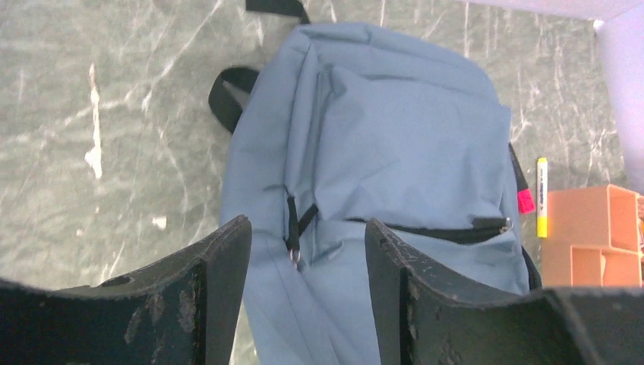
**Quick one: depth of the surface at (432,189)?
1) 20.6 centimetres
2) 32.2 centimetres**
2

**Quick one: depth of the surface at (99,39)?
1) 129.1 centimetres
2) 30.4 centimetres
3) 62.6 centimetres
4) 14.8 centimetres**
2

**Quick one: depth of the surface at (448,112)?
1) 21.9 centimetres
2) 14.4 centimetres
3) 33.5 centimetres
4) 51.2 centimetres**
3

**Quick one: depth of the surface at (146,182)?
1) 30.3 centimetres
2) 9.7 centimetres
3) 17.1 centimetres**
1

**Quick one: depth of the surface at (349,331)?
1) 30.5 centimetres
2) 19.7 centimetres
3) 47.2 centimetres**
1

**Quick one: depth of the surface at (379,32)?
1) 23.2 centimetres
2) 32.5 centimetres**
2

